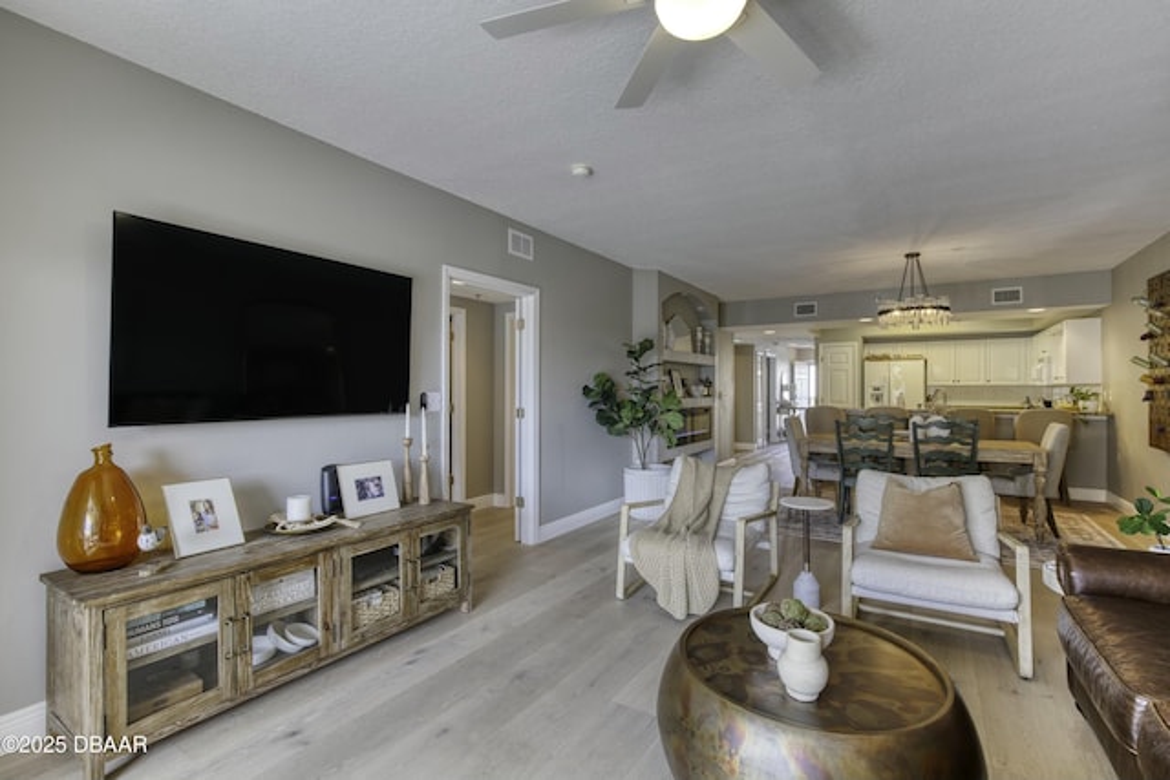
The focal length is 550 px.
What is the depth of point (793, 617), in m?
1.765
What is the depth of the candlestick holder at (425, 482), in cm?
317.6
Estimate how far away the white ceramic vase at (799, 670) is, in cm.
155.7
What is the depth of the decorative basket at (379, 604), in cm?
271.2
